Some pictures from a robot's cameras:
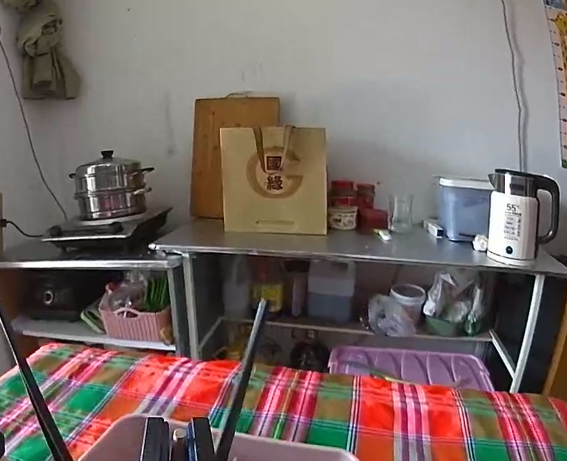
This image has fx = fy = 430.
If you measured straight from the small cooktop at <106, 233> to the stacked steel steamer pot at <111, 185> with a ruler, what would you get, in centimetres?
19 cm
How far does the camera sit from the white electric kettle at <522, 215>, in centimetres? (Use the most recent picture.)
101 cm
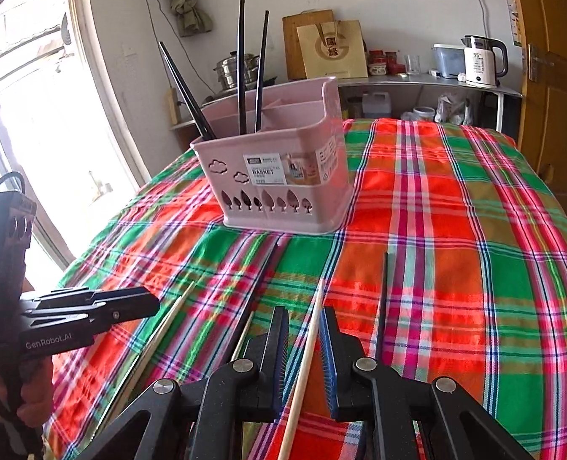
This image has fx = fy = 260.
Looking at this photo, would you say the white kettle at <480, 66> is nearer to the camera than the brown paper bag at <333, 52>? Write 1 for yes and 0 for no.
1
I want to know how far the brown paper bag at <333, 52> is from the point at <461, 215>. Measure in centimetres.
120 cm
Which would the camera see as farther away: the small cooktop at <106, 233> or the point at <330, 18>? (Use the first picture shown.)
the point at <330, 18>
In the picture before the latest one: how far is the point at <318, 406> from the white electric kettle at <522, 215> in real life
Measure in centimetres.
84 cm
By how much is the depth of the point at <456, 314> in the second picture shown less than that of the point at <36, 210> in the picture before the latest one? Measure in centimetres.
133 cm
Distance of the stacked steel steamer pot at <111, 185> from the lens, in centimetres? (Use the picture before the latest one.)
129 cm
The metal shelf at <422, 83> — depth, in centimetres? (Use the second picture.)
83 cm
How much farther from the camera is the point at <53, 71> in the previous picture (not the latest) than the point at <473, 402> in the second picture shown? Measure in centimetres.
142 cm
